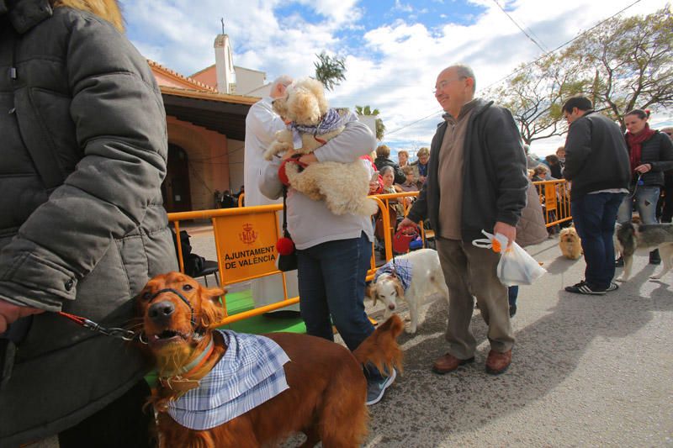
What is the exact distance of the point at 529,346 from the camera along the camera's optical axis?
3.04 meters

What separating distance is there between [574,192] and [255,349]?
4.36m

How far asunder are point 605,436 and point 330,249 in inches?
74.9

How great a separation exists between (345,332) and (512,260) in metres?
1.27

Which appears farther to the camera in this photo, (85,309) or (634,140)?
(634,140)

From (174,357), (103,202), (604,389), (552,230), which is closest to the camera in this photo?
(103,202)

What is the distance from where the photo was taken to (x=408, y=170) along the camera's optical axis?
861 centimetres

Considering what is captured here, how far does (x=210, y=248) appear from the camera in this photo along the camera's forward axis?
822 centimetres

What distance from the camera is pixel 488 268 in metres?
2.55

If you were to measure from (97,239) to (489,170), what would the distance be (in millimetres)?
2412

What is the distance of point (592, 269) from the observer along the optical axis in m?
4.20

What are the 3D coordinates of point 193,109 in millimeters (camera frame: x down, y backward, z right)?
(-4167, -12414, -5194)

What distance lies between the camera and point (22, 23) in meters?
1.10

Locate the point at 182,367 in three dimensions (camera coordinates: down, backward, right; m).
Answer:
(0.54, -1.27, -0.57)

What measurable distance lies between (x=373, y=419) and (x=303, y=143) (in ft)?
6.02

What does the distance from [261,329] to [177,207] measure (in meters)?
15.4

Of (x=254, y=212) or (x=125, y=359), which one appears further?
(x=254, y=212)

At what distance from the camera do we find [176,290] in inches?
49.6

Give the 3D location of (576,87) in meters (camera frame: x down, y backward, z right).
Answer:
(-9.61, -24.03, 16.93)

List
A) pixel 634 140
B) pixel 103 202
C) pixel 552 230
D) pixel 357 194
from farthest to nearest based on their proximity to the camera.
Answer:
pixel 552 230 → pixel 634 140 → pixel 357 194 → pixel 103 202

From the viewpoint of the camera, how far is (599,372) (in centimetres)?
258

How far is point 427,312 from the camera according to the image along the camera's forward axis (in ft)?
13.6
